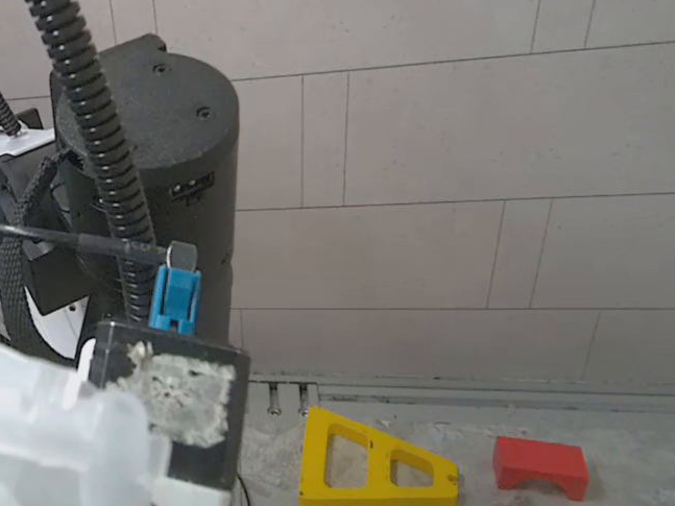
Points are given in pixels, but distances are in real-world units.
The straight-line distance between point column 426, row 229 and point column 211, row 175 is 54.5 centimeters.
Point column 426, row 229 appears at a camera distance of 74.3 centimeters.
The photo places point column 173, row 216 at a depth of 20.8 centimeters.
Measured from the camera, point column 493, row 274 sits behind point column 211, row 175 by 57.2 centimeters.
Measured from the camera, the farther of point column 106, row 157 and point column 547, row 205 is point column 547, row 205.
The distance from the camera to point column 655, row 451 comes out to 75.7 centimeters.
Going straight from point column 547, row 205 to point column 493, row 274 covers 8.2 centimeters.
